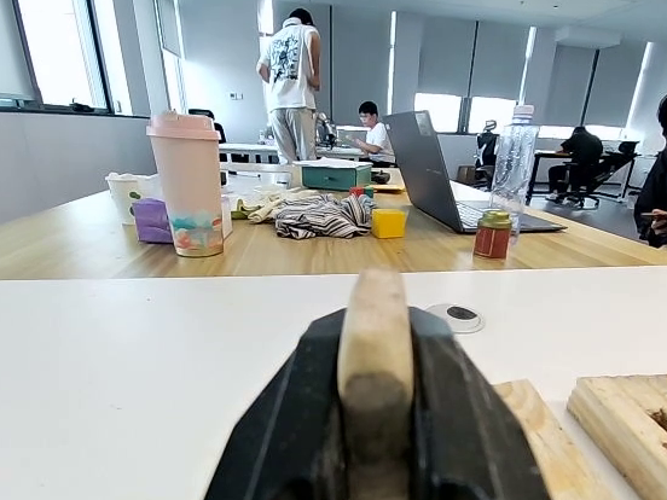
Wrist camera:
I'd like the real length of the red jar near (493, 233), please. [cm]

Approx. 6.1 cm

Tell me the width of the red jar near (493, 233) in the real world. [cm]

Approx. 4.2 cm

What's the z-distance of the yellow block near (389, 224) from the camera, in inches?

Approx. 21.0 in

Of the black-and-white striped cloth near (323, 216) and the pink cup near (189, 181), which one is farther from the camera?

The black-and-white striped cloth

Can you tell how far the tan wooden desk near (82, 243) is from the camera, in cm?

Approx. 44.5 cm

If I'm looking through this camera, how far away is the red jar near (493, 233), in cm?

Approx. 45.9 cm

